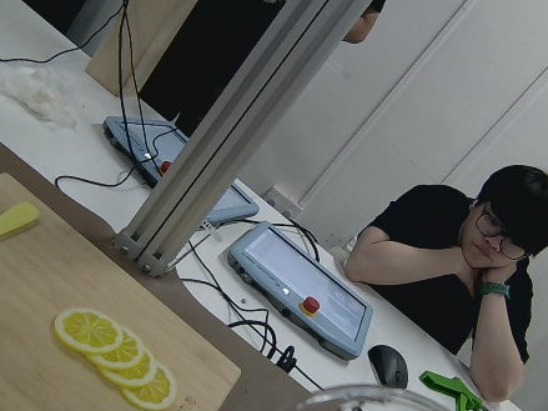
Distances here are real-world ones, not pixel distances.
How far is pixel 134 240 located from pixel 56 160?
0.369 meters

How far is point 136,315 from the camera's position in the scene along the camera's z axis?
57.6 centimetres

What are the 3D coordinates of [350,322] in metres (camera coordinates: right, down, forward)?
(0.143, 0.221, 1.074)

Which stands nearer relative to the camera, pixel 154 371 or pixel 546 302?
pixel 154 371

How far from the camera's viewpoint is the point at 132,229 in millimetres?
653

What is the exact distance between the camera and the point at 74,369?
18.85 inches

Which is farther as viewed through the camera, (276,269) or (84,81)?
(84,81)

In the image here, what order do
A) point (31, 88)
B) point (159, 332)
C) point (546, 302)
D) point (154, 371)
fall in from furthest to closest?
point (546, 302) → point (31, 88) → point (159, 332) → point (154, 371)

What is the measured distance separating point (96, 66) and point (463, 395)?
3.450 feet

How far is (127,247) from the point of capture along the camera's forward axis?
2.158 ft

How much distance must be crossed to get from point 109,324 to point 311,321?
1.681ft

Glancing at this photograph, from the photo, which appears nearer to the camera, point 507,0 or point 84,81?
point 84,81

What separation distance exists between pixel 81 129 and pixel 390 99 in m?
1.605

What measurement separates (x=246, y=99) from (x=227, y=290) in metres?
0.447

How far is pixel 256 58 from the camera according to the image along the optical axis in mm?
576

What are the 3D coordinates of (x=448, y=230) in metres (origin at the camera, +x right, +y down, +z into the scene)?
(0.418, 0.060, 1.356)

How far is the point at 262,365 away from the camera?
2.190 ft

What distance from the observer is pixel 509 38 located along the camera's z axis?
2265 mm

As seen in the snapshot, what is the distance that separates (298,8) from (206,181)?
0.199m

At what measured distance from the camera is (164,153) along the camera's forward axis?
44.97 inches

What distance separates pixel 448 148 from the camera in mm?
2428

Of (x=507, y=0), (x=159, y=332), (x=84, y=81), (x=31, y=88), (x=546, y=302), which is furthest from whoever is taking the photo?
(x=546, y=302)

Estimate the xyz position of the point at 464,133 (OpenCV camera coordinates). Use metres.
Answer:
(0.805, -0.306, 2.397)
